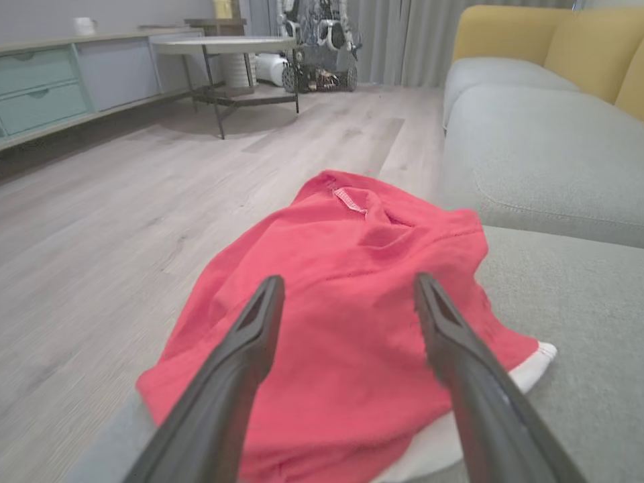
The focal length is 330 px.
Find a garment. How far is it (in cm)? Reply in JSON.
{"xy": [347, 315], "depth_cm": 16.9}
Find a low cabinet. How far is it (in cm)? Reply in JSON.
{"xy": [5, 87], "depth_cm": 126.5}
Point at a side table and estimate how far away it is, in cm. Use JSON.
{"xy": [226, 47], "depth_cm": 162.3}
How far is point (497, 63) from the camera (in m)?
1.931
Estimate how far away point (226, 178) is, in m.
1.395
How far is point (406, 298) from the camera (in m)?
0.176
